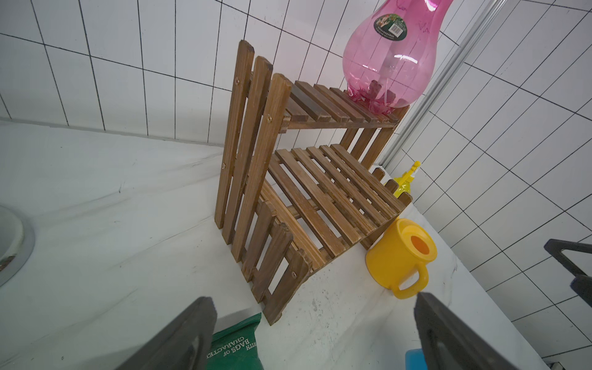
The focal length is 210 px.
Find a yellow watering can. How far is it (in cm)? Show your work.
Location: (401, 253)
Edge pixels: (382, 286), (427, 233)
Apparent size = √((427 - 382)² + (286 - 233)²) = 70 px
Real size ≈ 13.7 cm
Distance = focal length · real size / apparent size = 210 · 13.7 / 70 = 41.1 cm
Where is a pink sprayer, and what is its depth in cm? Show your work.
Location: (389, 54)
Edge pixels: (349, 39), (435, 62)
Apparent size = √((435 - 349)² + (62 - 39)²) = 89 px
Real size ≈ 12.7 cm
Distance = focal length · real size / apparent size = 210 · 12.7 / 89 = 30.0 cm
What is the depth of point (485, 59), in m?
0.627
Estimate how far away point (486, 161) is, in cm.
62.1
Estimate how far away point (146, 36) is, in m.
0.373
